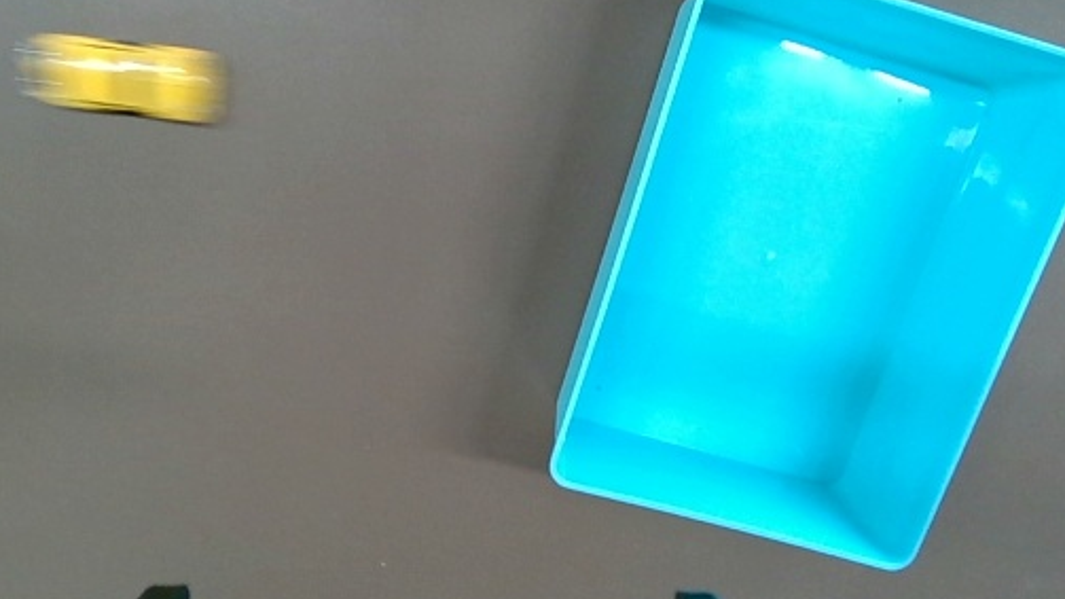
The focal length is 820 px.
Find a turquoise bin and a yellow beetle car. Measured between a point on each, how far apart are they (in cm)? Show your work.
Turquoise bin: at (858, 170), depth: about 55.4 cm
Yellow beetle car: at (68, 70), depth: about 54.0 cm
Offset in the image plane: about 53.3 cm
Depth offset = 55.4 - 54.0 = 1.4 cm
Distance = sqrt(offset in the image plane^2 + depth offset^2) = sqrt(53.3^2 + 1.4^2) = 53.3 cm
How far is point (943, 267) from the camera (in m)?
0.546
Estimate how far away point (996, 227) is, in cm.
50.0
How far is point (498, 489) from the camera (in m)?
0.611
